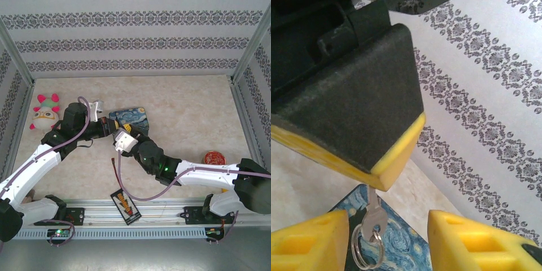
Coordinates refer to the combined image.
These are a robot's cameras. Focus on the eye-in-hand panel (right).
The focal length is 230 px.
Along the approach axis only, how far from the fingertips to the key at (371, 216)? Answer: 1.3 centimetres
